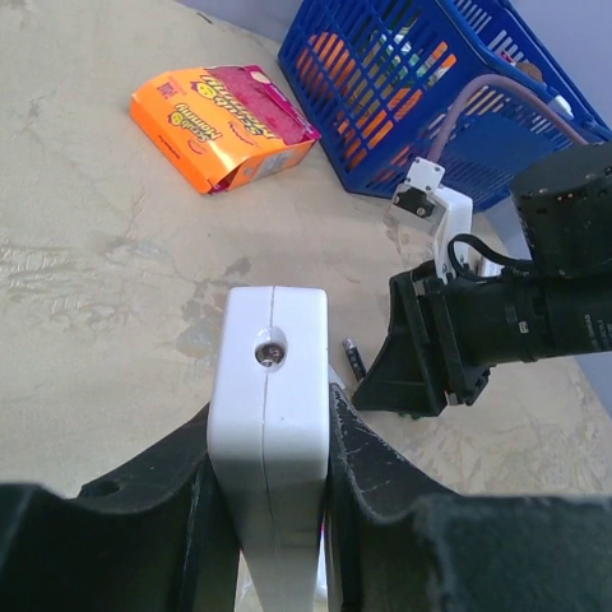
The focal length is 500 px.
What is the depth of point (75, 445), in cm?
26.1
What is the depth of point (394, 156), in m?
0.528
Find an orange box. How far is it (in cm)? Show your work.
Location: (223, 124)
Edges: (176, 72), (269, 173)
Size in pixels = sqrt((269 - 176)**2 + (173 - 72)**2) = 137 px
Real size ~ 11.7 cm
Depth = focal length * real size / size in pixels = 500 * 11.7 / 137 = 42.7 cm
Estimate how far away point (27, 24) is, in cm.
40.3
